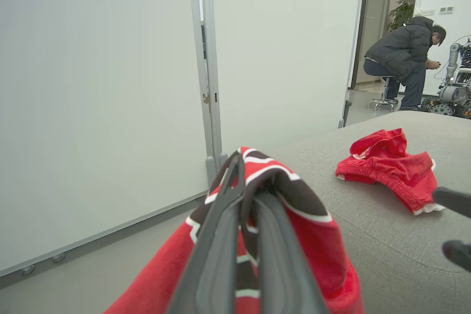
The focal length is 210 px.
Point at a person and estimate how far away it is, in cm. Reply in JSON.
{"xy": [402, 56], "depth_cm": 225.8}
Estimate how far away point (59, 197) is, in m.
0.63
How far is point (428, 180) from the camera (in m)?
0.40
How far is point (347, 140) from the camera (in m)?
0.68
